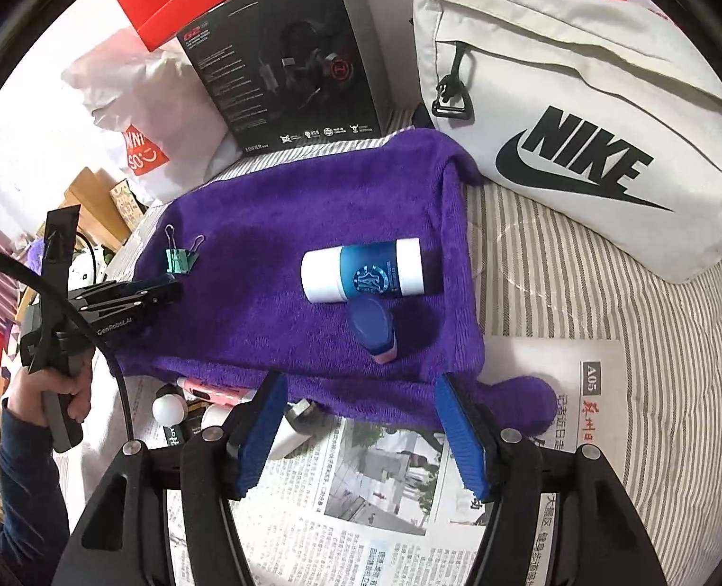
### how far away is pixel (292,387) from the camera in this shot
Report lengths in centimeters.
14.7 cm

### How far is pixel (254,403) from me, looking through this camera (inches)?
3.5 in

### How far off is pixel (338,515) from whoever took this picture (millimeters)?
133 mm

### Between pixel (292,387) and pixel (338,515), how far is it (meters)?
0.083 m

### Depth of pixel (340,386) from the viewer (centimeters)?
13.9 cm

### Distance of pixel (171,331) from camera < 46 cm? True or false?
true

